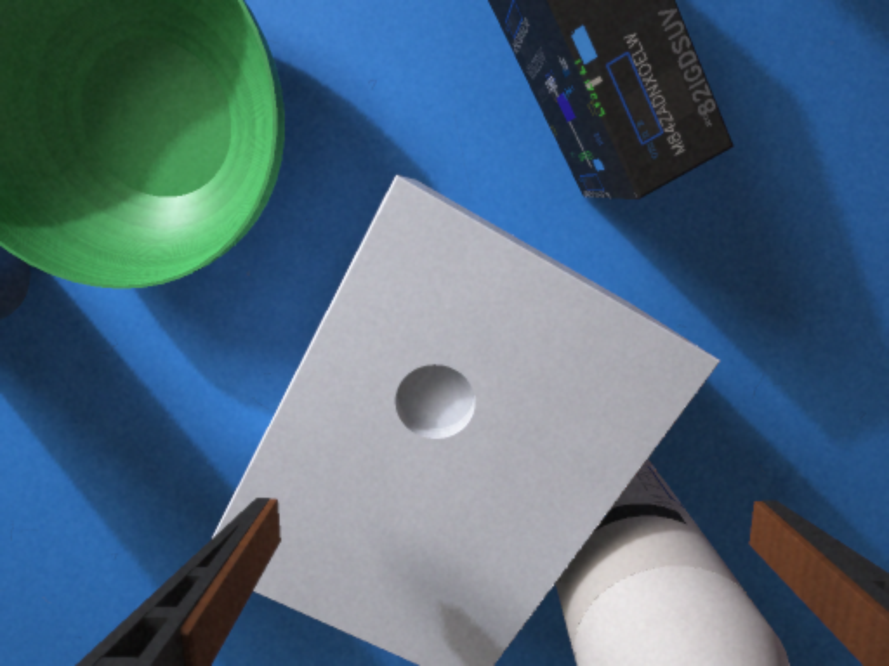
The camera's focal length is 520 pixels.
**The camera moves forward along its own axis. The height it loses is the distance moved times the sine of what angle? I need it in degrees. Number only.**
74

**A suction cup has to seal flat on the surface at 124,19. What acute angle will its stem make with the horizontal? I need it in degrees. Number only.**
62

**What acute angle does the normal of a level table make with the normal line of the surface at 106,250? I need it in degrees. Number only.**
52

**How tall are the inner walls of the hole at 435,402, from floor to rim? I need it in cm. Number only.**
0.6

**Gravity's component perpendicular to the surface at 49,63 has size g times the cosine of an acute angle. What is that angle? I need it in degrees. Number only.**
32

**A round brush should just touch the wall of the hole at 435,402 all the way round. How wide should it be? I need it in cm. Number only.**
1.9

